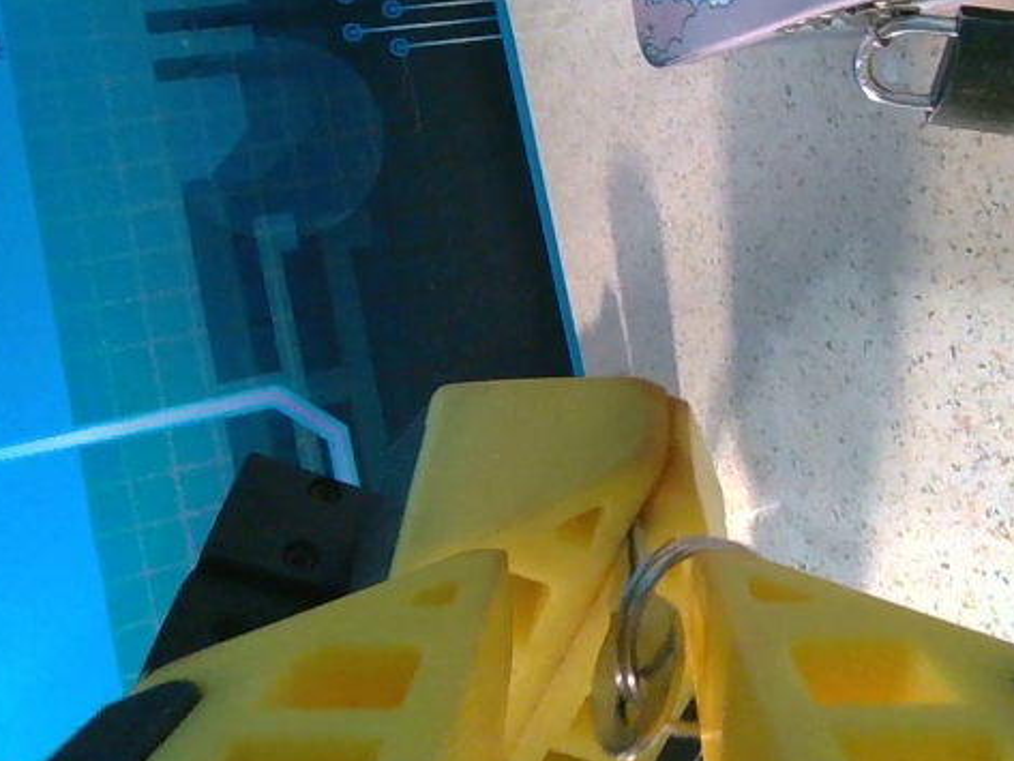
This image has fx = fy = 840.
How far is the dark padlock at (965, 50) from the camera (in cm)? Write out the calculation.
True span: about 3.1 cm
Endpoints: (957, 127), (970, 8)
Apparent span = sqrt((970 - 957)^2 + (127 - 8)^2) = 120 px
Distance = focal length * true span / apparent span = 840 * 3.1 / 120 = 21.7 cm
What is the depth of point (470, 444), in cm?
11.4
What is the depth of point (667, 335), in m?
0.514
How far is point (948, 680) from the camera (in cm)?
6.3
